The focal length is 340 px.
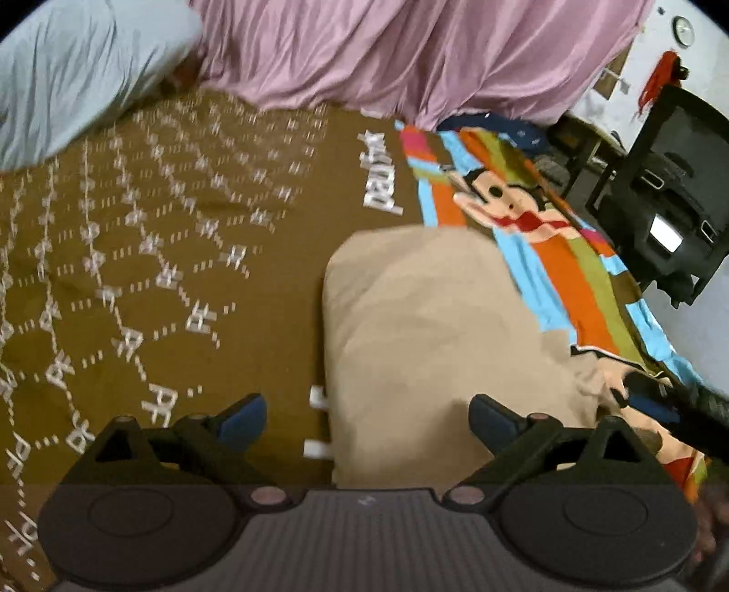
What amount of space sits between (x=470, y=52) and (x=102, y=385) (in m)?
1.44

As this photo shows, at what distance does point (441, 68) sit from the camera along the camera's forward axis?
1002mm

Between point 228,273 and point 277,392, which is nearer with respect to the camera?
point 277,392

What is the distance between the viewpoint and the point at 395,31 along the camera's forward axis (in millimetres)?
859

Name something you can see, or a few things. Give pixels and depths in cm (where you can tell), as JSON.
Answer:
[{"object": "pink curtain", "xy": [410, 49], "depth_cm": 91.4}, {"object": "black stand", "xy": [660, 205]}, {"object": "colourful striped cartoon monkey blanket", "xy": [546, 237], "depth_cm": 60.1}, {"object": "pale blue cloth", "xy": [68, 73]}, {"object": "beige garment", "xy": [423, 328]}, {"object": "brown patterned bedspread", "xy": [159, 254], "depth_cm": 32.0}]

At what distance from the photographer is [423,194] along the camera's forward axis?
0.63m

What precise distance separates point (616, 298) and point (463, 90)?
1.02 meters

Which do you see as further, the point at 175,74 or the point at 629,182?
the point at 175,74

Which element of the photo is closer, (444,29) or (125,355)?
(125,355)

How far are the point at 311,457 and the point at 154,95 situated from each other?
3.432 feet

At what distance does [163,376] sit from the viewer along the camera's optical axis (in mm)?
228

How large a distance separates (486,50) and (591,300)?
1.09m

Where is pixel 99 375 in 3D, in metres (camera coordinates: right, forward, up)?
(-0.215, 0.204, -0.047)

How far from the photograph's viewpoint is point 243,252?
1.188 feet

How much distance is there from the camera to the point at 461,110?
111.4cm

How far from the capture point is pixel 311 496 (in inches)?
2.32

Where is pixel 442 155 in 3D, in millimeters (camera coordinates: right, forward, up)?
(201, 846, 444)

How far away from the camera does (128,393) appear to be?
0.20 meters
